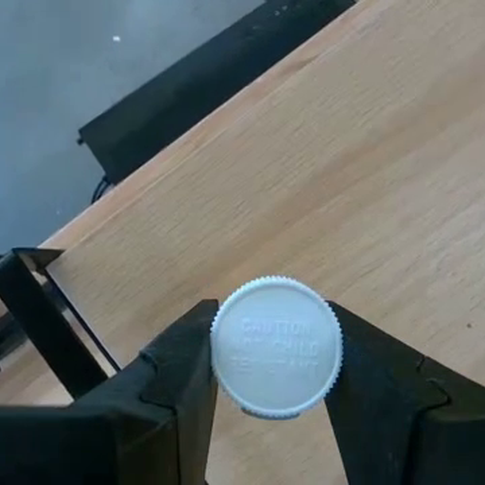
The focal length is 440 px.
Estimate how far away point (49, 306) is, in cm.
12.2
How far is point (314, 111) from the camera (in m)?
0.15
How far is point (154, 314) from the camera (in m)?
0.15
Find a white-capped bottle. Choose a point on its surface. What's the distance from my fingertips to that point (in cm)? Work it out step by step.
Where the fingertips would meet: pixel (275, 322), depth ~ 11.0 cm
White-capped bottle: pixel (275, 345), depth ~ 8.6 cm
Forward = object depth - fingertip depth = 8.6 - 11.0 = -2.4 cm
Right of the fingertips ~ -0.2 cm
Down from the fingertips ~ 0.0 cm
Total distance = sqrt(forward**2 + right**2 + down**2) = sqrt((-2.4)**2 + (-0.2)**2 + 0.0**2) = 2.4 cm
